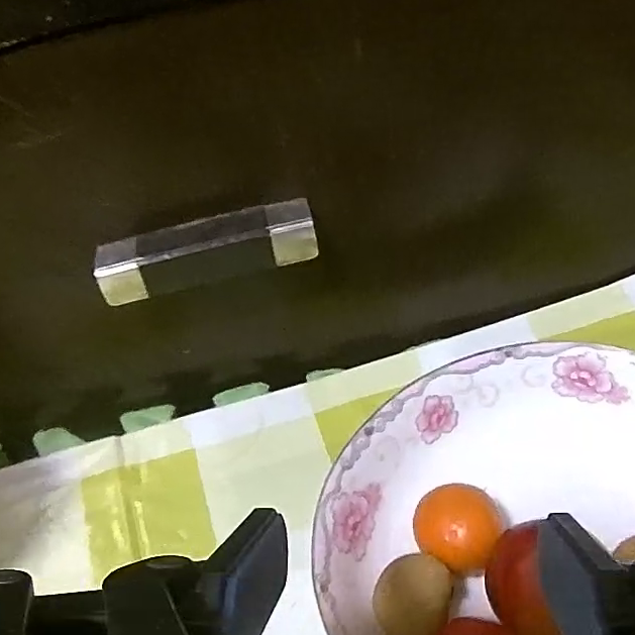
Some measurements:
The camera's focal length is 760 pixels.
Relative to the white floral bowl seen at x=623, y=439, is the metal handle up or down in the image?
Up.
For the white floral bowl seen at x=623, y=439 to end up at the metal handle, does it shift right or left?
Left.
